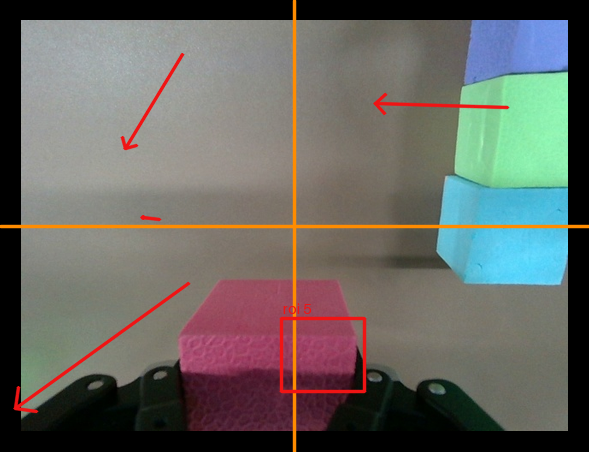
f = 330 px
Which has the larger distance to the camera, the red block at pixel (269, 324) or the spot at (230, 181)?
The spot at (230, 181) is further away.
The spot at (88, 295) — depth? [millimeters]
The spot at (88, 295) sits about 305 mm away.
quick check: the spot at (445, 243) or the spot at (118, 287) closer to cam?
The spot at (445, 243) is closer.
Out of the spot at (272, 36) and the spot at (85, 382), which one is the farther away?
The spot at (272, 36).
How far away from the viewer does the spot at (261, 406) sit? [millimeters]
Estimated at 116 mm.
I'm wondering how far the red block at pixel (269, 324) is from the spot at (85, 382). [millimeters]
The distance is about 61 mm.
